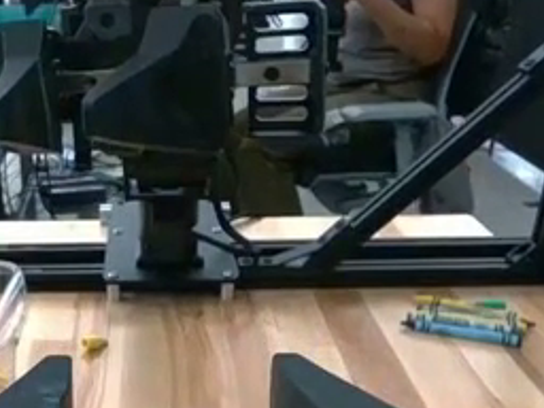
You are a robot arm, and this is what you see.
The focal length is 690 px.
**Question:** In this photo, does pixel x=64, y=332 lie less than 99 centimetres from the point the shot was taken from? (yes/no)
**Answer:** Yes

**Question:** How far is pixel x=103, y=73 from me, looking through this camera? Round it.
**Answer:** 31 centimetres

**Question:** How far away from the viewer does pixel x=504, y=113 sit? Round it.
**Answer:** 66 centimetres

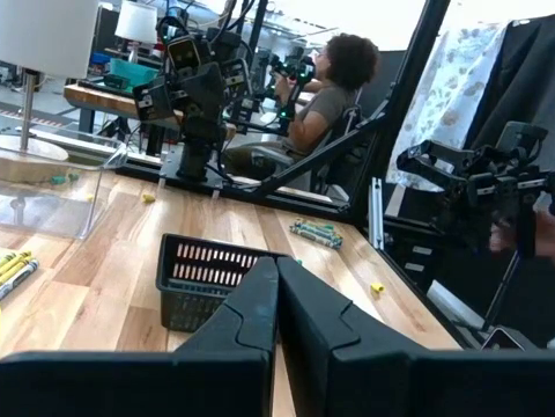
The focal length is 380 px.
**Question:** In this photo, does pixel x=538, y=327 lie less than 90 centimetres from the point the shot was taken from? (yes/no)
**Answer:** No

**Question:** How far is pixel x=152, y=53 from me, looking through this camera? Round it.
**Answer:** 238 centimetres

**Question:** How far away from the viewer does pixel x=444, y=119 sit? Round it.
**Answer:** 262 centimetres

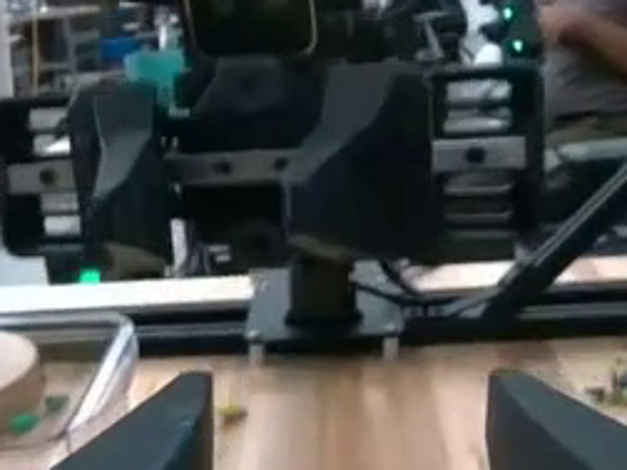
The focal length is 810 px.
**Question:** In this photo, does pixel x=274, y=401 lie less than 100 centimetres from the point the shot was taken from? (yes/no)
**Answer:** Yes

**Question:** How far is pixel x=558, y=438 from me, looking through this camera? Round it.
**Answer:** 8 centimetres

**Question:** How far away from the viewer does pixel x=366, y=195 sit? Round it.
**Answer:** 22 centimetres

